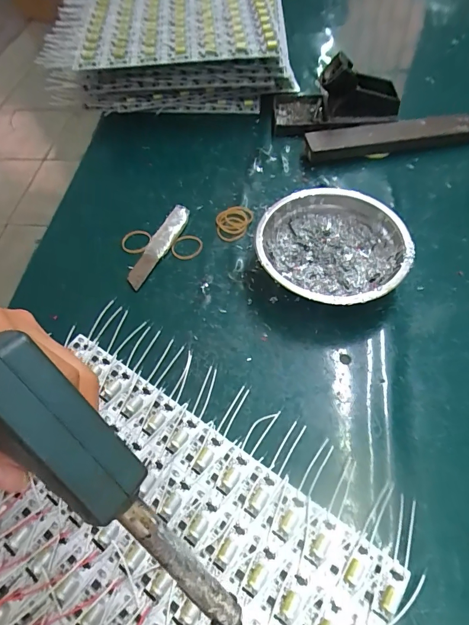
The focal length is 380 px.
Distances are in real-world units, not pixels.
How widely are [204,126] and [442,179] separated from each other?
0.962 feet

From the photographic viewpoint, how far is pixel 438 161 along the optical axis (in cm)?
41.1

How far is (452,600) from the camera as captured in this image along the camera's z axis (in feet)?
0.713

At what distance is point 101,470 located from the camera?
0.479 feet

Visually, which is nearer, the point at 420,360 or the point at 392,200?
the point at 420,360

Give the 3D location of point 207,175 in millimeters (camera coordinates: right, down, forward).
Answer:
(-31, -157, 433)

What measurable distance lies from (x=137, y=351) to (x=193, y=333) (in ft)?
0.157

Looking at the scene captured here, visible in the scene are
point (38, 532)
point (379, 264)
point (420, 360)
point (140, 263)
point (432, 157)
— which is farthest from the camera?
point (432, 157)

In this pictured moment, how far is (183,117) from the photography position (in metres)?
0.497

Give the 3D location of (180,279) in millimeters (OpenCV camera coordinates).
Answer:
(-50, -31, 355)

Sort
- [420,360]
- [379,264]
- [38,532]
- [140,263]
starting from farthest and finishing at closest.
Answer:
1. [140,263]
2. [379,264]
3. [420,360]
4. [38,532]

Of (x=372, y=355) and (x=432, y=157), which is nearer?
(x=372, y=355)

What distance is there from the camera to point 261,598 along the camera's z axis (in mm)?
222

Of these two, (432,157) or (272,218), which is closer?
(272,218)

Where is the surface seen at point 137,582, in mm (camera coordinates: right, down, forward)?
(-59, 163, 228)

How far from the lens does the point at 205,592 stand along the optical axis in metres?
0.169

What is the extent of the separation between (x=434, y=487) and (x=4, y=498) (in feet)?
0.936

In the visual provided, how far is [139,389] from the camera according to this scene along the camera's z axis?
29.5 centimetres

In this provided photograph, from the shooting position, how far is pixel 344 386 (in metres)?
0.291

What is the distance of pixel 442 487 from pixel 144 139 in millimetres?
484

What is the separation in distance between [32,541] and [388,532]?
0.741 feet

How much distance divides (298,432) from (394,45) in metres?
0.481

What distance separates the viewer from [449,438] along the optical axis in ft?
0.858
